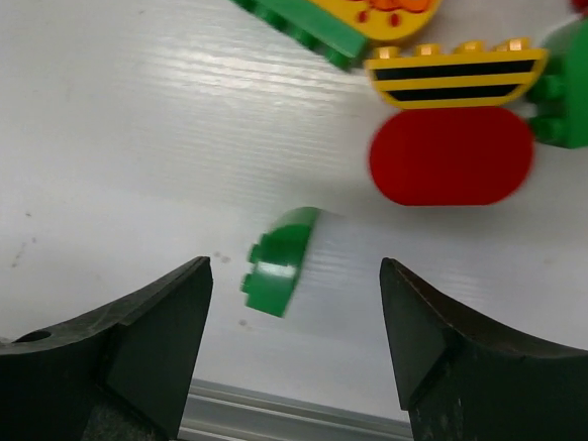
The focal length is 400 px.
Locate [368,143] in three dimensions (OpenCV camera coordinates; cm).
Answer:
(3.5, -3.6, 18.5)

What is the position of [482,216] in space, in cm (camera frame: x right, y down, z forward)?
(9.0, -0.2, 18.4)

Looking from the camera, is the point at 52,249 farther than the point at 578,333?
Yes

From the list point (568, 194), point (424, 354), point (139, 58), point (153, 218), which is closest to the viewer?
point (424, 354)

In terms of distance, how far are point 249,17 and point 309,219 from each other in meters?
0.097

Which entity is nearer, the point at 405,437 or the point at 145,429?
the point at 145,429

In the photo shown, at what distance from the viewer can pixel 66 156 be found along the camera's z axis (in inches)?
8.56

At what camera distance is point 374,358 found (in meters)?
0.216

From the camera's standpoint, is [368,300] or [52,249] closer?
[368,300]

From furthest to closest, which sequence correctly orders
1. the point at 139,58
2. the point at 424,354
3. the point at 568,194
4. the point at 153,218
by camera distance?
the point at 153,218
the point at 139,58
the point at 568,194
the point at 424,354

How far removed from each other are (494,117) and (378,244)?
81mm

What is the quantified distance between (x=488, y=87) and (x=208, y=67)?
0.408 ft

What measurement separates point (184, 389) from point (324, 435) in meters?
0.154

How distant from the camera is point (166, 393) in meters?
0.106

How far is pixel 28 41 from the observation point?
0.204 meters

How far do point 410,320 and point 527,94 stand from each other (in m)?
0.119

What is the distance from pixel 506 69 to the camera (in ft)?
0.458

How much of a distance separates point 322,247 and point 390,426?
0.379 ft

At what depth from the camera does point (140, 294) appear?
10.8 centimetres

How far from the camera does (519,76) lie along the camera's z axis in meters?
0.139

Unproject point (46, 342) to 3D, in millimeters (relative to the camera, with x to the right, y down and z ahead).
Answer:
(-44, 22, 72)

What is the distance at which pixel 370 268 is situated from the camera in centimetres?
20.2

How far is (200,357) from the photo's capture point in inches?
9.35
